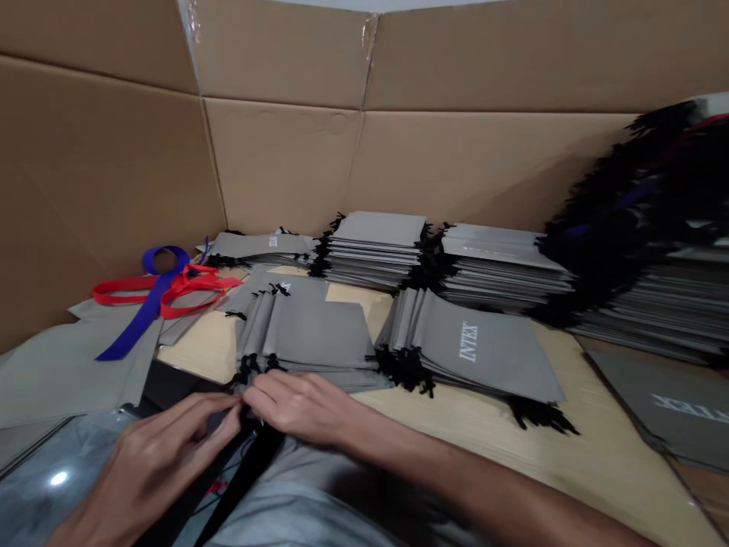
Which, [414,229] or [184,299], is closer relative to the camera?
[184,299]

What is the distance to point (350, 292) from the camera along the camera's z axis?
0.536 meters

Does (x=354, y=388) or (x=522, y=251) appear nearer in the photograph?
(x=354, y=388)

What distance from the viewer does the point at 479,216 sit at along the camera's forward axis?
0.685 meters

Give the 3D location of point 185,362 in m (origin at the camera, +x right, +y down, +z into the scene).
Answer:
(-0.260, 0.174, 0.301)

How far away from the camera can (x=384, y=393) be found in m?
0.341

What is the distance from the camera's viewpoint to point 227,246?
1.816ft

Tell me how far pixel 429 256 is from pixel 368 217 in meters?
0.226

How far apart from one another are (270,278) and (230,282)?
0.297ft

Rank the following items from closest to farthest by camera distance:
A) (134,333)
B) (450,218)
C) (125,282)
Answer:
(134,333) < (125,282) < (450,218)

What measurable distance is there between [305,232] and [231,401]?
62.1cm

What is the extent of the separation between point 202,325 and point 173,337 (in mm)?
48

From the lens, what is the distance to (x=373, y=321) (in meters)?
0.465

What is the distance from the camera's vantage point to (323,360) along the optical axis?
1.119 feet

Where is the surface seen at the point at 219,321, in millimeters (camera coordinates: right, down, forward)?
(-252, 112, 375)

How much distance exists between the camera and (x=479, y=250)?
21.11 inches

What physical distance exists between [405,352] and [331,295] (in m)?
0.217

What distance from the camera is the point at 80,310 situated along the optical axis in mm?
300

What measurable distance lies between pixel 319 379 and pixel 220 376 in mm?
152

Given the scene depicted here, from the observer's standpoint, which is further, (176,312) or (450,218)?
(450,218)

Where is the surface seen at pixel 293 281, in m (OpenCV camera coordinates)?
(-0.165, 0.023, 0.530)

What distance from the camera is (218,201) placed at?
23.10 inches

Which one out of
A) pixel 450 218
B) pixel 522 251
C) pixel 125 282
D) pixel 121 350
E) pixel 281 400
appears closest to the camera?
pixel 281 400
